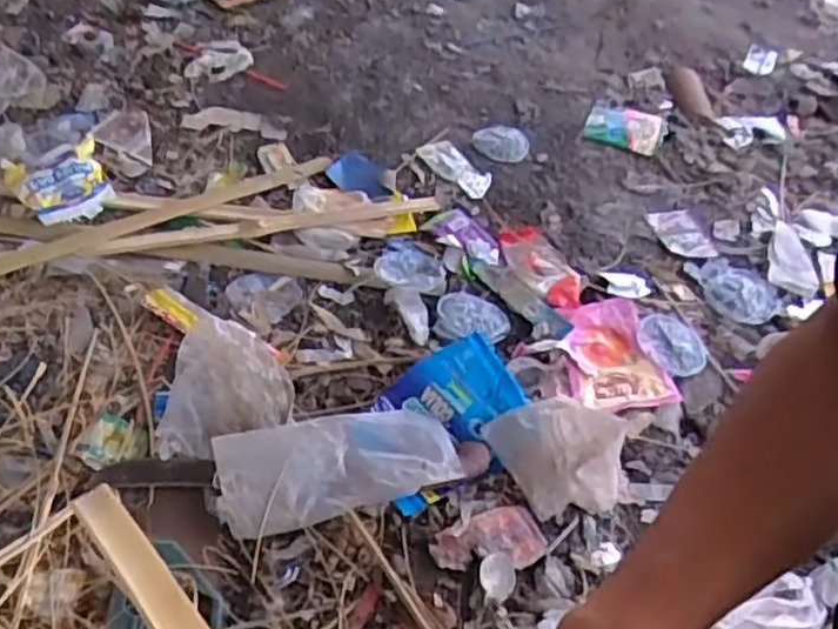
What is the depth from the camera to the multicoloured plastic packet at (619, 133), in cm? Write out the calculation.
Opposite edges: (587, 117), (663, 139)
Real size across the view: about 13.2 cm
Size in pixels = sqrt((663 - 587)^2 + (139 - 117)^2) = 79 px
Focal length: about 810 px
Distance = focal length * real size / size in pixels = 810 * 13.2 / 79 = 135.3 cm
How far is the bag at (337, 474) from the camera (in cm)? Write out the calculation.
Opposite edges: (216, 496), (456, 451)
Real size across the view: about 25.6 cm
Size in pixels = sqrt((456 - 216)^2 + (496 - 451)^2) = 244 px
Distance = focal length * real size / size in pixels = 810 * 25.6 / 244 = 85.0 cm
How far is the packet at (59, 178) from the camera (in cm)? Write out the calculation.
Opposite edges: (13, 194), (102, 166)
Real size across the view: about 13.0 cm
Size in pixels = sqrt((102 - 13)^2 + (194 - 166)^2) = 93 px
Distance = focal length * real size / size in pixels = 810 * 13.0 / 93 = 113.2 cm
